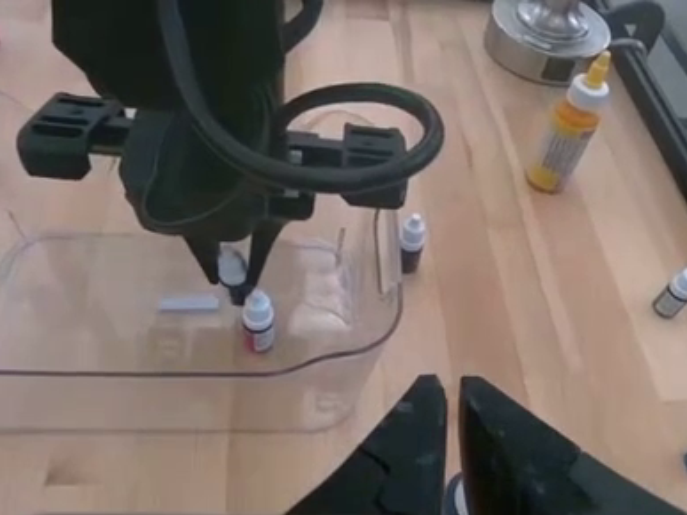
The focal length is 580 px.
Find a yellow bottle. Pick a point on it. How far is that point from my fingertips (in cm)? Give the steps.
Where the fingertips would meet: pixel (444, 418), depth ≈ 10.9 cm
Yellow bottle: pixel (576, 118), depth ≈ 42.8 cm
Forward = object depth - fingertip depth = 42.8 - 10.9 = 31.9 cm
Right of the fingertips ≈ 12.9 cm
Down from the fingertips ≈ -16.9 cm
Distance = sqrt(forward^2 + right^2 + down^2) = sqrt(31.9^2 + 12.9^2 + (-16.9)^2) = 38.3 cm
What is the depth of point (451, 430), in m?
0.342
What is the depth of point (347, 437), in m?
0.331
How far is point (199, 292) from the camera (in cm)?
37.5
